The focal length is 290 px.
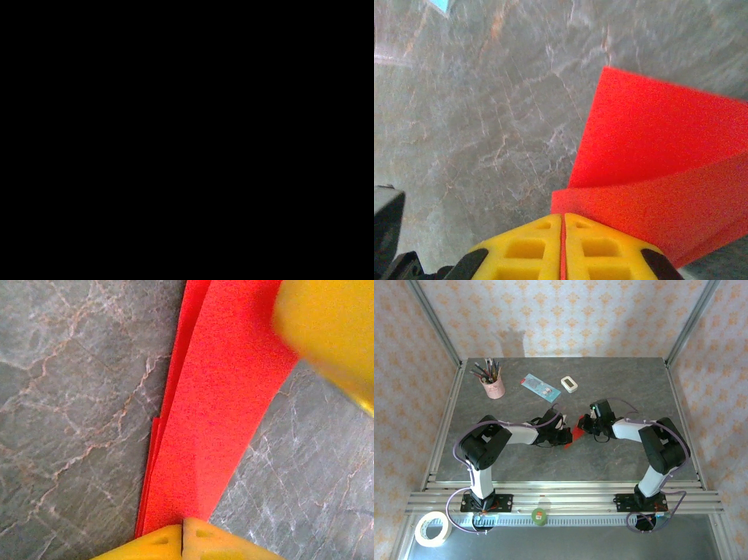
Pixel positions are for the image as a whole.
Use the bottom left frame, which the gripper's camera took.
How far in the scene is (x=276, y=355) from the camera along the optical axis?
0.332ft

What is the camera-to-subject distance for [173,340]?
8.4 cm

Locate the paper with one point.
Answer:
(224,385)

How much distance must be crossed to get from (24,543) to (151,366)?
0.175ft

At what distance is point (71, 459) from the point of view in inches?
2.68

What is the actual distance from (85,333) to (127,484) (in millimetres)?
41

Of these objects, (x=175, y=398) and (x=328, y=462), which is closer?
(x=175, y=398)

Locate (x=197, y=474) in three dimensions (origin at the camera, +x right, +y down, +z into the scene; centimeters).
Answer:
(0.3, 1.8, 9.3)

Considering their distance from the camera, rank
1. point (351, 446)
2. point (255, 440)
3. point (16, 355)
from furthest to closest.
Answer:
point (351, 446), point (255, 440), point (16, 355)

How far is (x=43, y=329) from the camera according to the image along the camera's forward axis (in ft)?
0.202

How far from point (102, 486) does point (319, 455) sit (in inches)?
4.90

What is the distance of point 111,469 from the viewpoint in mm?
75

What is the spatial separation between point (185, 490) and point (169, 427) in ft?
0.071

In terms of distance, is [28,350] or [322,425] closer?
[28,350]

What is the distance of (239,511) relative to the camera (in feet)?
0.374

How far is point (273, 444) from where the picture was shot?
12.4 centimetres

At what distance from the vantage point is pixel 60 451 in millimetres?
66

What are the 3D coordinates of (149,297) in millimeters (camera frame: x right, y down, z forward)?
(-10, -33, 77)
